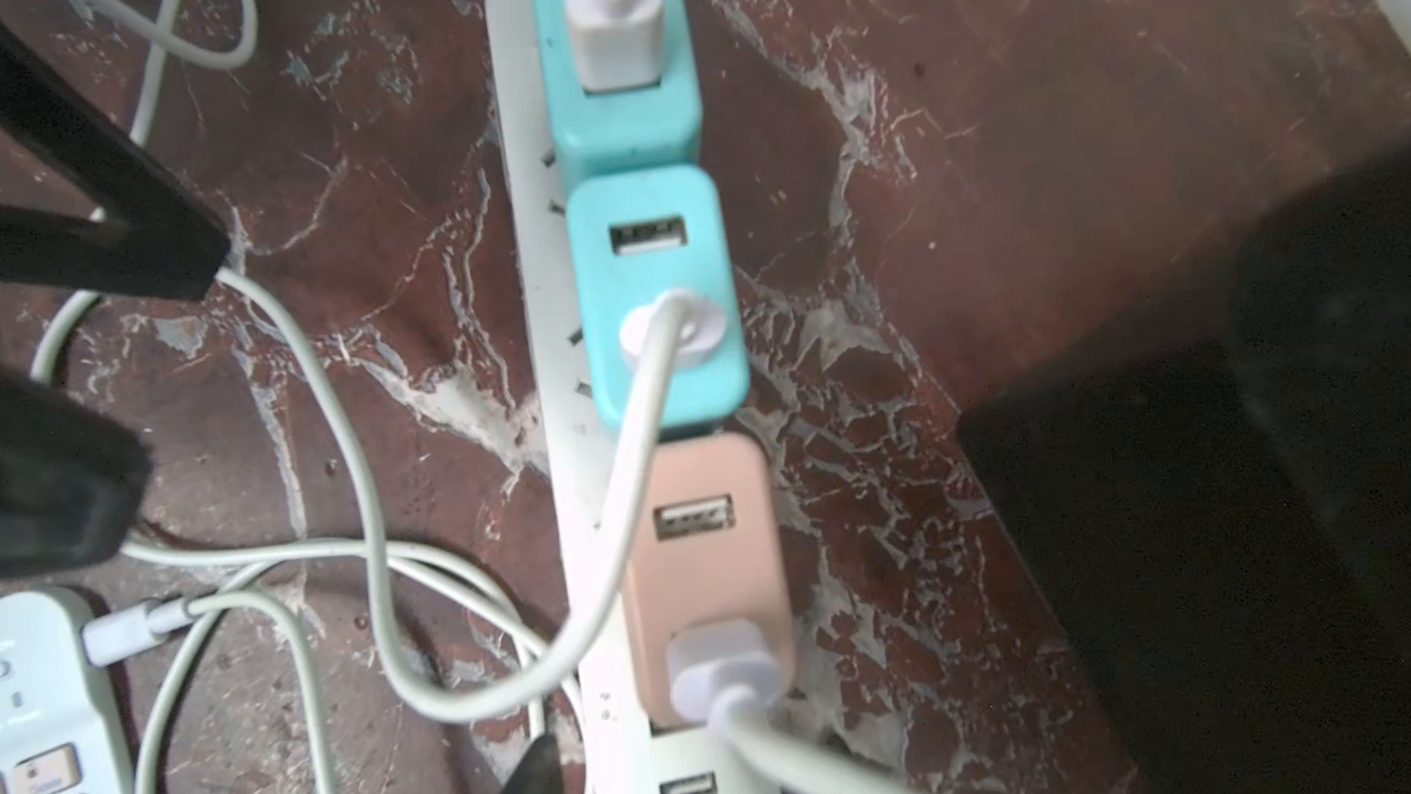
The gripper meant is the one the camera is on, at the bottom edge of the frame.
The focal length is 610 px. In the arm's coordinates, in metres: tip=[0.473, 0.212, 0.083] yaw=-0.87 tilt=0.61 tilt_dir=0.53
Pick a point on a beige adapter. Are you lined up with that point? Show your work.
Beige adapter: at (708, 577)
Where the gripper would land if lowered straight down: (655, 658)
Offset right in the picture ≈ 0.003 m
Offset up in the picture ≈ 0.026 m
Picture right, in the arm's axes = (cos(yaw), sin(yaw)) = (cos(-0.87), sin(-0.87)) = (0.645, -0.764)
Picture up, in the arm's axes = (-sin(yaw), cos(yaw)) = (0.764, 0.645)
Move = offset right * picture right + offset up * picture up = 0.003 * (0.645, -0.764) + 0.026 * (0.764, 0.645) = (0.022, 0.014) m
Target = tip + move = (0.473, 0.212) + (0.022, 0.014) = (0.495, 0.226) m
Length of the move = sqrt(0.022^2 + 0.014^2) = 0.026 m
Lined up (within 0.02 m)? 0.026 >= 0.02, so no
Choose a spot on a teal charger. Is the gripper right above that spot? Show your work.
Teal charger: at (617, 132)
Where the gripper would land if lowered straight down: (655, 658)
Offset right in the picture ≈ -0.013 m
Offset up in the picture ≈ 0.093 m
Picture right, in the arm's axes = (cos(yaw), sin(yaw)) = (cos(-0.87), sin(-0.87)) = (0.645, -0.764)
Picture up, in the arm's axes = (-sin(yaw), cos(yaw)) = (0.764, 0.645)
Move = offset right * picture right + offset up * picture up = -0.013 * (0.645, -0.764) + 0.093 * (0.764, 0.645) = (0.063, 0.070) m
Target = tip + move = (0.473, 0.212) + (0.063, 0.070) = (0.536, 0.282) m
Length of the move = sqrt(0.063^2 + 0.070^2) = 0.094 m
Lined up (within 0.02 m)? 0.094 >= 0.02, so no
